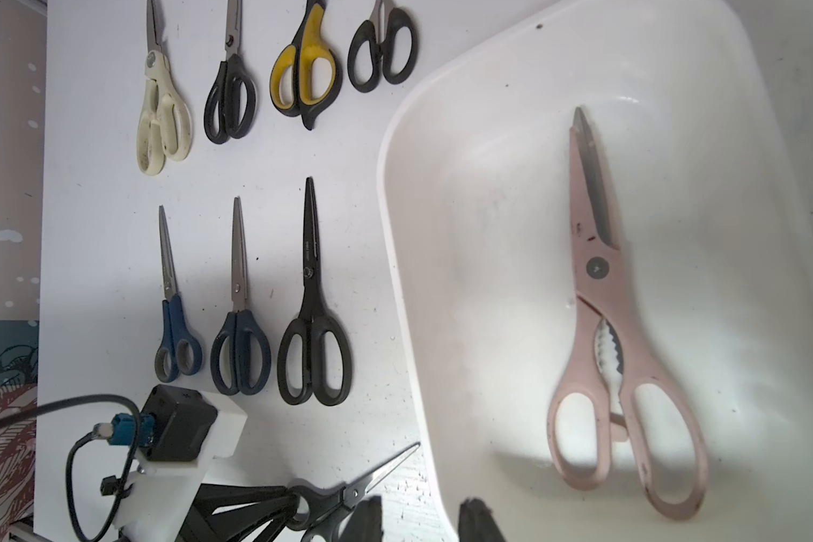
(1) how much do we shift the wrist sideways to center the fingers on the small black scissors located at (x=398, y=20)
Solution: 1.3 cm left, approximately.
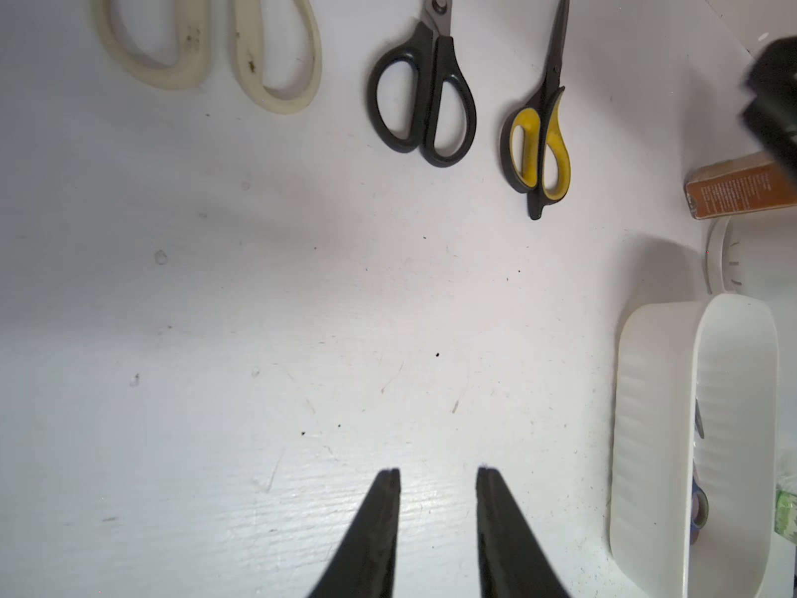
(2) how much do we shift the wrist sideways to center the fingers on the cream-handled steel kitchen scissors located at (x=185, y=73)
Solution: 10.9 cm left, approximately.
